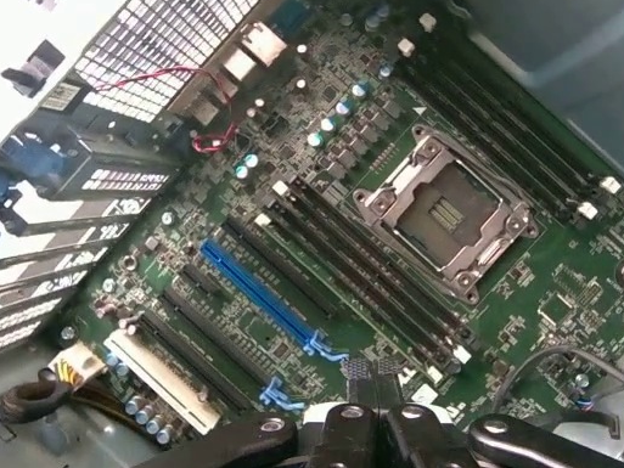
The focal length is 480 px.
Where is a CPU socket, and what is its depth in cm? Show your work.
Location: (444, 209)
Edge pixels: (398, 166), (499, 256)
Span in the image = sqrt((499 - 398)^2 + (256 - 166)^2) = 135 px
Real span: about 8.4 cm
Distance from the camera = focal length * real span / span in the image = 480 * 8.4 / 135 = 29.9 cm
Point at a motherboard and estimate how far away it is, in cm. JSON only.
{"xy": [395, 209], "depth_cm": 29.6}
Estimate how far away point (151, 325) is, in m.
0.299
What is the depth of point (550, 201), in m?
0.297
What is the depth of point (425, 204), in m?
0.300
